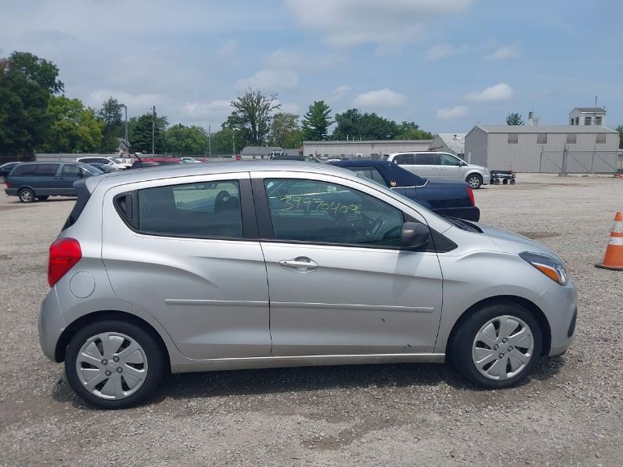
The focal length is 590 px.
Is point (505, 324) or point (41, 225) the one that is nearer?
point (505, 324)

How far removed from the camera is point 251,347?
14.3ft

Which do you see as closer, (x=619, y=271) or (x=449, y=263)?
(x=449, y=263)

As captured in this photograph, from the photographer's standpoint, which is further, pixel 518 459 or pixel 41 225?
pixel 41 225

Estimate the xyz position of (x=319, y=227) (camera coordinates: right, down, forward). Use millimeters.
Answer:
(61, -46, 4472)

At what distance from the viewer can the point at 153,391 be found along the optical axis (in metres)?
4.49

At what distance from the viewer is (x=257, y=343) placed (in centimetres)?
436

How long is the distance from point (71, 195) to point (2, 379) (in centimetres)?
2260

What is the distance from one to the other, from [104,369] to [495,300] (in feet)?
9.75

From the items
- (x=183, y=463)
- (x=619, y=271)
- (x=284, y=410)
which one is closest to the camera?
(x=183, y=463)

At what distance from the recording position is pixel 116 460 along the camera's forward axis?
3644mm

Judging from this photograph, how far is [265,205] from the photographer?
14.6ft

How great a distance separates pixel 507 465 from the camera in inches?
139

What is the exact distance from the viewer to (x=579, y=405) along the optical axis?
169 inches

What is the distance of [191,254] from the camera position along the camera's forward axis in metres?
4.28

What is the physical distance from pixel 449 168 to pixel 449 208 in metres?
19.7

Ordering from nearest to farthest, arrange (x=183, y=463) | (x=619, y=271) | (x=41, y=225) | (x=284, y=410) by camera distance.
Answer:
(x=183, y=463) → (x=284, y=410) → (x=619, y=271) → (x=41, y=225)

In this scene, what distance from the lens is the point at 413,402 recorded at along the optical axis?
4.38 metres

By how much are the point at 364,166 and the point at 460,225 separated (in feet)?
16.3

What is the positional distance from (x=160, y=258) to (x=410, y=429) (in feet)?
6.99

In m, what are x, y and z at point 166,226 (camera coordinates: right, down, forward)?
(-1.09, -0.05, 4.40)

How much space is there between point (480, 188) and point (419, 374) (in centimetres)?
2637

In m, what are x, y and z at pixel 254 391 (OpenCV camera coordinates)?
(-0.45, 1.26, 4.63)
